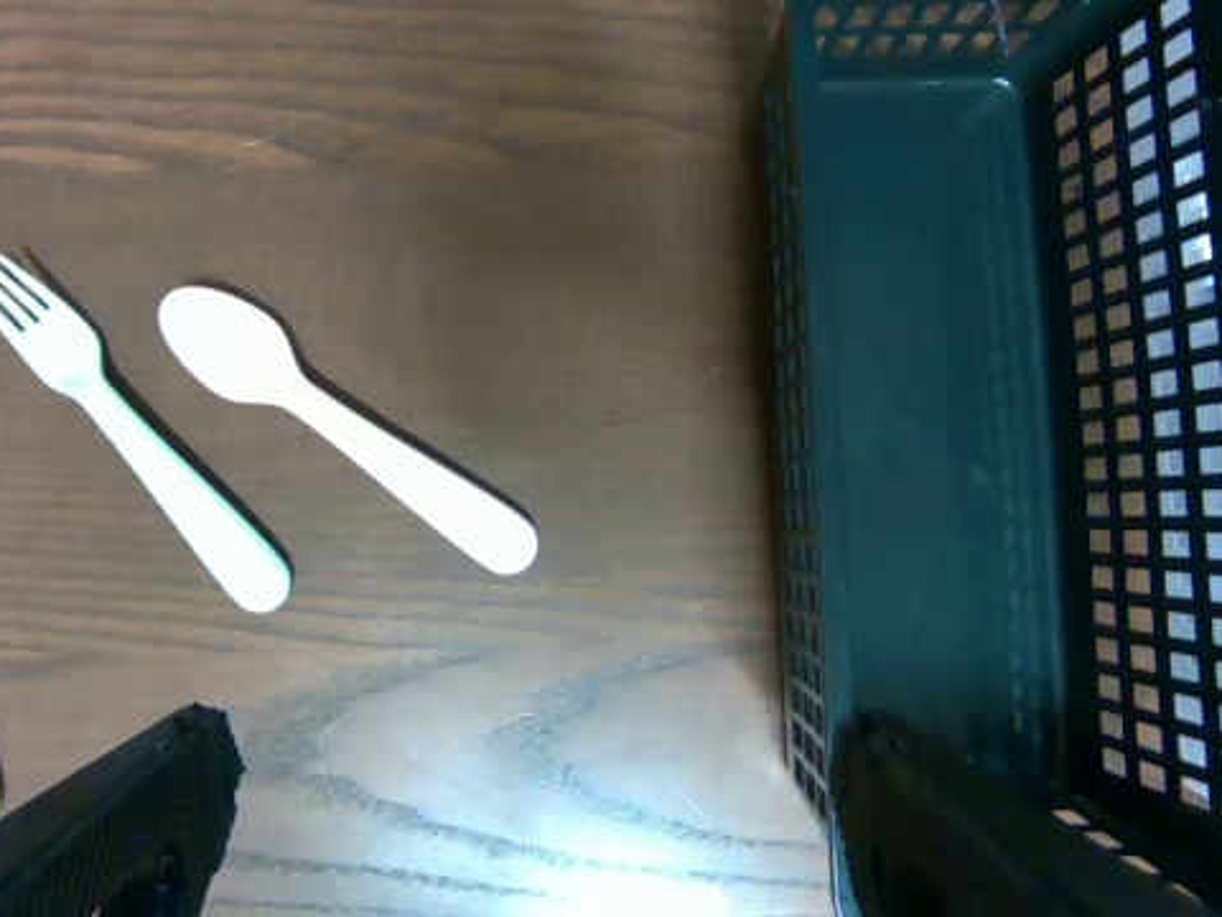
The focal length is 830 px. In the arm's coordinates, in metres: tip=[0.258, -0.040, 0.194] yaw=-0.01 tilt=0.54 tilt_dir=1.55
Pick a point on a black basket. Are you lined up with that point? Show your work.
Black basket: pixel (1029, 383)
Going straight down, the gripper lands at: (514, 603)
Gap right in the image ≈ 0.188 m
Gap up in the image ≈ 0.082 m
Image right, in the arm's axes = (cos(yaw), sin(yaw)) = (cos(-0.01), sin(-0.01)) = (1.000, -0.010)
Image up, in the arm's axes = (-sin(yaw), cos(yaw)) = (0.010, 1.000)
Move = gap right * image right + gap up * image up = 0.188 * (1.000, -0.010) + 0.082 * (0.010, 1.000) = (0.189, 0.080) m
Target = tip + move = (0.258, -0.040) + (0.189, 0.080) = (0.447, 0.040) m
Length of the move = sqrt(0.189^2 + 0.080^2) = 0.205 m
Lined up (within 0.02 m)? 0.205 >= 0.02, so no
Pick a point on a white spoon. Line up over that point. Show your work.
White spoon: pixel (357, 441)
Going straight down, the gripper lands at: (514, 603)
Gap right in the image ≈ -0.058 m
Gap up in the image ≈ 0.057 m
Image right, in the arm's axes = (cos(yaw), sin(yaw)) = (cos(-0.01), sin(-0.01)) = (1.000, -0.010)
Image up, in the arm's axes = (-sin(yaw), cos(yaw)) = (0.010, 1.000)
Move = gap right * image right + gap up * image up = -0.058 * (1.000, -0.010) + 0.057 * (0.010, 1.000) = (-0.057, 0.058) m
Target = tip + move = (0.258, -0.040) + (-0.057, 0.058) = (0.201, 0.018) m
Length of the move = sqrt((-0.057)^2 + 0.058^2) = 0.081 m
Already lined up (within 0.02 m)? 0.081 >= 0.02, so no
